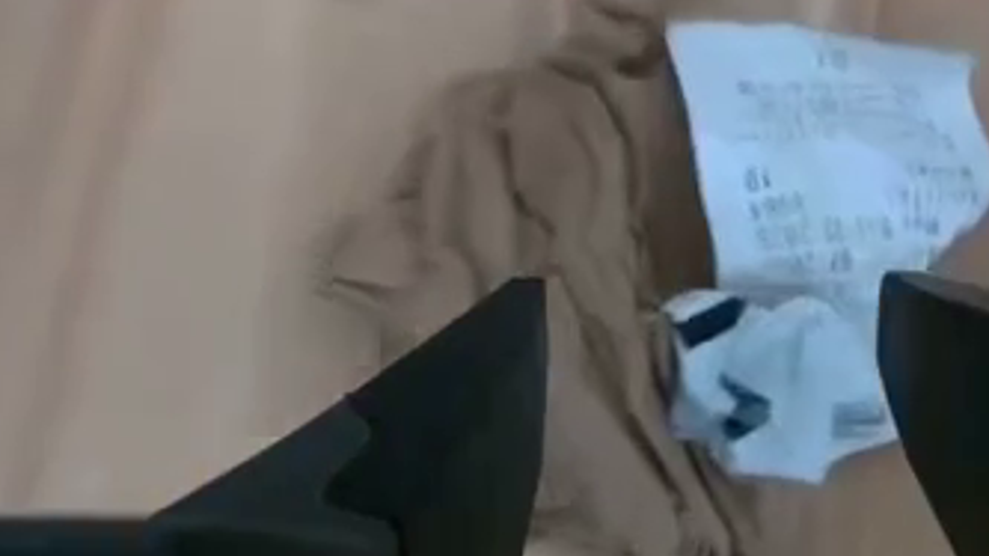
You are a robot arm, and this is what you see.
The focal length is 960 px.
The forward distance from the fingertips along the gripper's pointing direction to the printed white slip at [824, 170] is 4.6 cm.
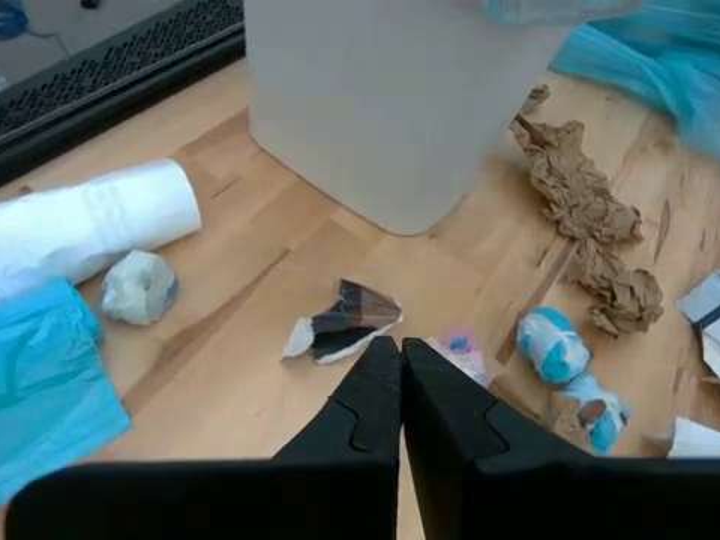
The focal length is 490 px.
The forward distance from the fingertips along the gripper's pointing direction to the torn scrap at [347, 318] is 18.9 cm.
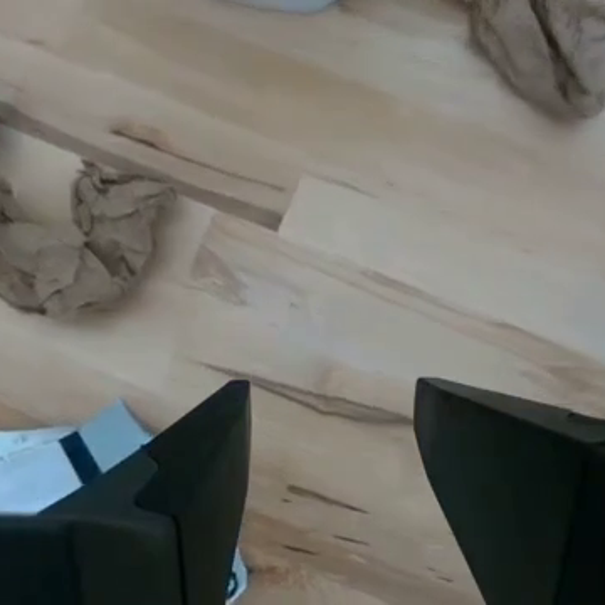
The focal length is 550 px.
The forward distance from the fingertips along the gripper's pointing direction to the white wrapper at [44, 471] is 8.6 cm.
